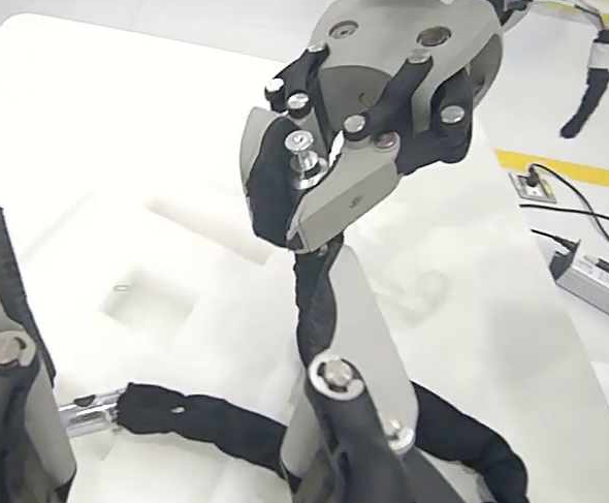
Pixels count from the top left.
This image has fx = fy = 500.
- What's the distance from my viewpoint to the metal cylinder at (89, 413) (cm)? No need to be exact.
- 24 centimetres
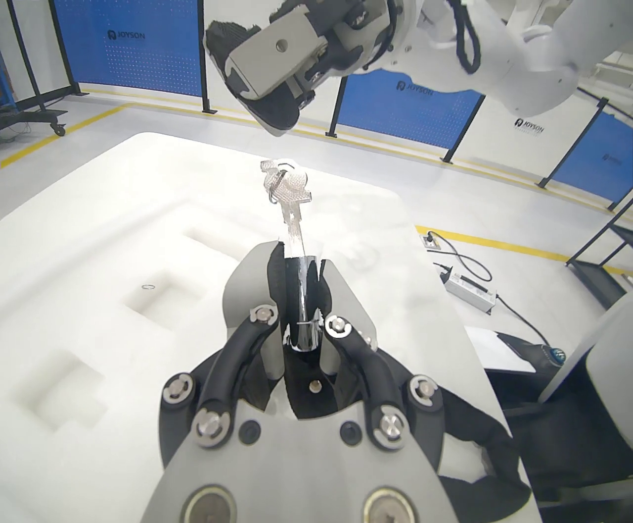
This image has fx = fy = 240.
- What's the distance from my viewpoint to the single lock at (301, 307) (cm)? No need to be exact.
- 11 centimetres
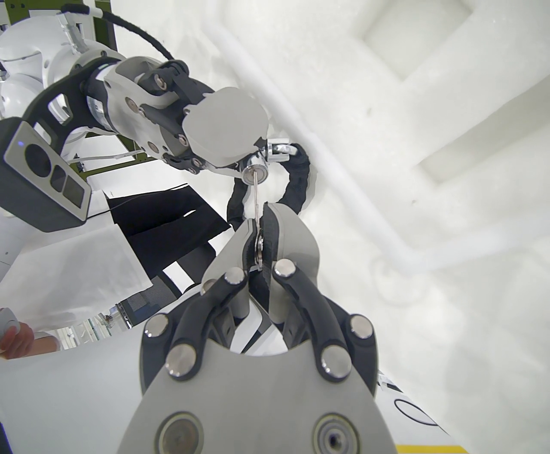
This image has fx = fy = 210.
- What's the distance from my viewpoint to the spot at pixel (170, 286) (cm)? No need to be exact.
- 110 centimetres
